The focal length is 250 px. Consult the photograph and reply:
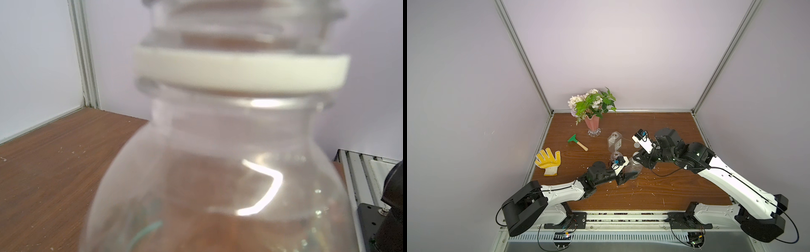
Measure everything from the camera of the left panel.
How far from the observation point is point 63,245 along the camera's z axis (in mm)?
311

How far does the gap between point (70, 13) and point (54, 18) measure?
0.159 feet

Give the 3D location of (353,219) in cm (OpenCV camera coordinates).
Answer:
(24.1, 14.1, 38.3)

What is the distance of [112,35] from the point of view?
26.49 inches

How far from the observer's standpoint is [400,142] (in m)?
0.54

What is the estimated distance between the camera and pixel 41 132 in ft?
1.94

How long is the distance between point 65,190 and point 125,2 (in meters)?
0.43

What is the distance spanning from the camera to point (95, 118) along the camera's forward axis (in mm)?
686

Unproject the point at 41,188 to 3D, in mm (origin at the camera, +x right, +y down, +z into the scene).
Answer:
(-276, 101, 411)

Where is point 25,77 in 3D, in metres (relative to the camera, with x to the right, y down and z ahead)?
(-0.408, -0.101, 0.590)

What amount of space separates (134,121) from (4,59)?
298 mm

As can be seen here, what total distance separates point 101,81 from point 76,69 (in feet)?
0.23

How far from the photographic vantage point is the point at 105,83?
73.0cm

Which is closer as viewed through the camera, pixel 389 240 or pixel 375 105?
pixel 389 240

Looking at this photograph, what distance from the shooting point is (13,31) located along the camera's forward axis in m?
0.55

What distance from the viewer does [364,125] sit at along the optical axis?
545 millimetres

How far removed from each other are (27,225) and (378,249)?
1.610 ft

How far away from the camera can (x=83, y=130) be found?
24.29 inches

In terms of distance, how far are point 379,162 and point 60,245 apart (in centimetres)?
63.0
